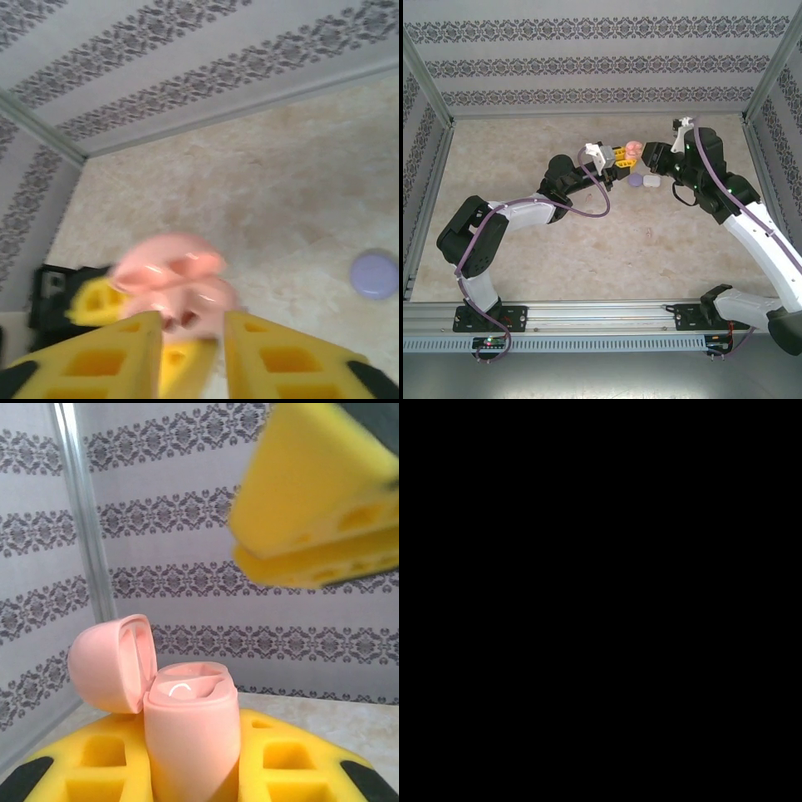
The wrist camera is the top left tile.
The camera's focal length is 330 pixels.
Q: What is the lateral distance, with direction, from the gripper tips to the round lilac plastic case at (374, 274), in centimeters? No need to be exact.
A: Right 20 centimeters.
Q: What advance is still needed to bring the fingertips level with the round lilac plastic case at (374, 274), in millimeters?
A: 210 millimeters.
